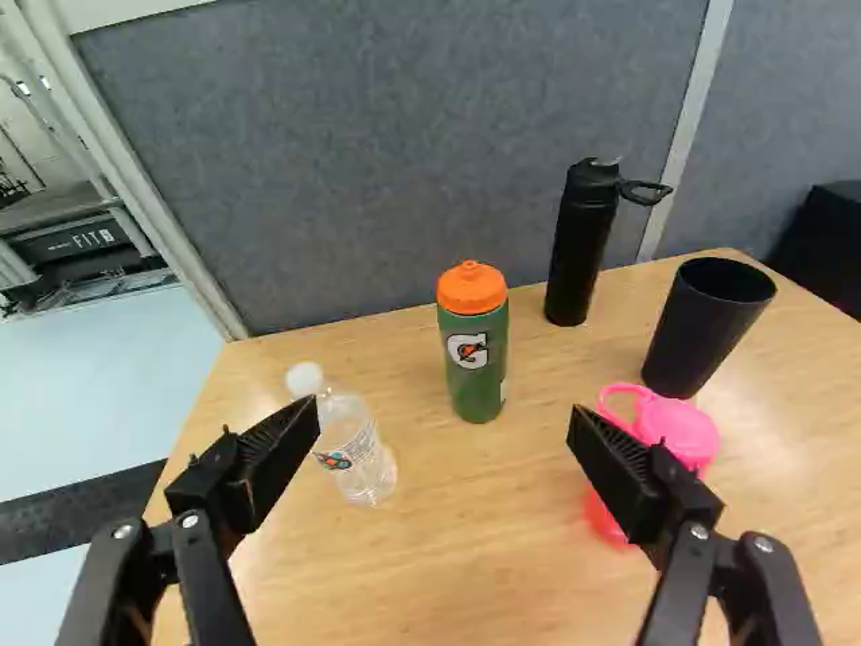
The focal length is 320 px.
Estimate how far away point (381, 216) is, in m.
0.534
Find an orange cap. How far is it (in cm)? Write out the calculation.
Location: (471, 288)
Edges: (437, 287), (505, 287)
Size in pixels = 505 - 437 = 68 px
Actual size ≈ 6.5 cm
Distance = focal length * actual size / size in pixels = 320 * 6.5 / 68 = 30.6 cm
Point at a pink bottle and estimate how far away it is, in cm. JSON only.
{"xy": [689, 431], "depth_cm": 21.1}
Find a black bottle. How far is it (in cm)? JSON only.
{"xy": [593, 191], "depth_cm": 40.0}
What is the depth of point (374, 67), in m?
0.411
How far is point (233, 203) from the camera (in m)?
0.479
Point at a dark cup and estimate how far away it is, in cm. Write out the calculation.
Location: (704, 333)
Edges: (667, 301), (732, 349)
Size in pixels = sqrt((732 - 667)^2 + (349 - 301)^2) = 81 px
Actual size ≈ 8.5 cm
Distance = focal length * actual size / size in pixels = 320 * 8.5 / 81 = 33.6 cm
